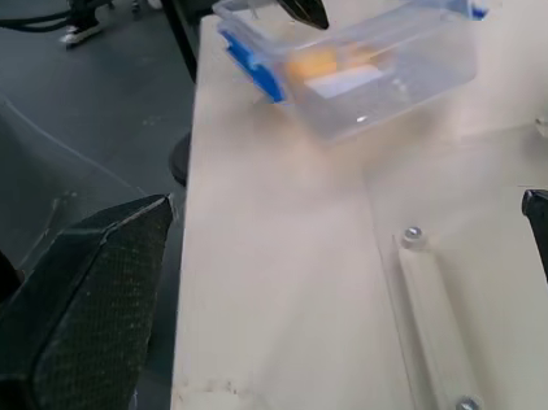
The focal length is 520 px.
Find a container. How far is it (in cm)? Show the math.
Location: (395, 48)
Edge pixels: (252, 79), (469, 5)
Size in the image = √((469 − 252)² + (79 − 5)²) = 229 px
True size ≈ 16.5 cm
Depth = focal length × true size ÷ size in the image = 520 × 16.5 ÷ 229 = 37.5 cm
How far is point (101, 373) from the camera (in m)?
0.068
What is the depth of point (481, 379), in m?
0.235
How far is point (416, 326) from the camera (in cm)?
26.5
